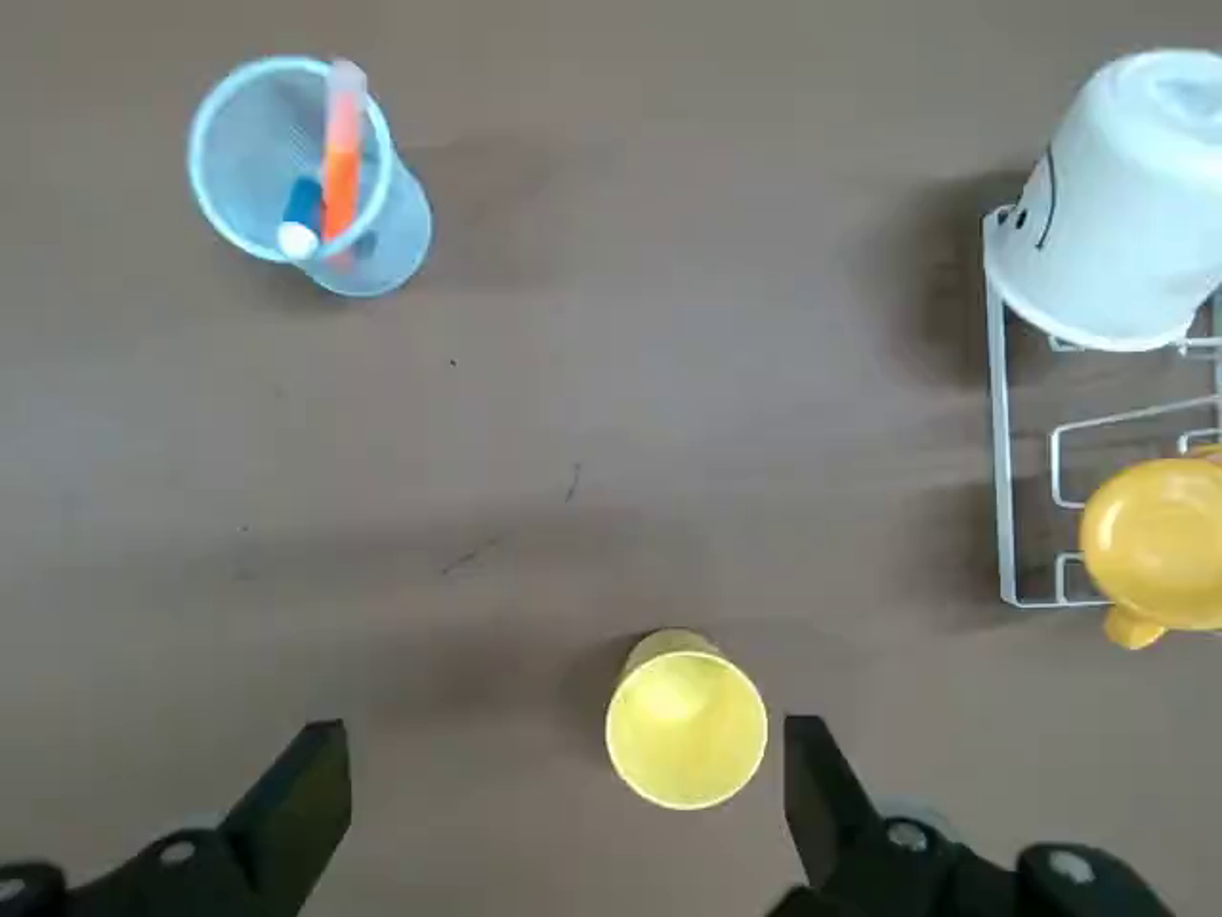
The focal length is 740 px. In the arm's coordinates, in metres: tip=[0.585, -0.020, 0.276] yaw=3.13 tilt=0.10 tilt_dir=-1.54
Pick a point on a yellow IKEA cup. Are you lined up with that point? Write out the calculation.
Yellow IKEA cup: pixel (686, 723)
Spot straight below the gripper: (602, 549)
Gap right in the picture ≈ 0.045 m
Gap up in the picture ≈ -0.089 m
Picture right, in the arm's axes = (cos(yaw), sin(yaw)) = (cos(3.13), sin(3.13)) = (-1.000, 0.012)
Picture up, in the arm's axes = (-sin(yaw), cos(yaw)) = (-0.012, -1.000)
Move = gap right × picture right + gap up × picture up = 0.045 × (-1.000, 0.012) + (-0.089) × (-0.012, -1.000) = (-0.044, 0.090) m
Target = tip + move = (0.585, -0.020) + (-0.044, 0.090) = (0.541, 0.070) m
Length of the move = √((-0.044)² + 0.090²) = 0.100 m
Lined up (within 0.02 m)? 0.100 ≥ 0.02, so no
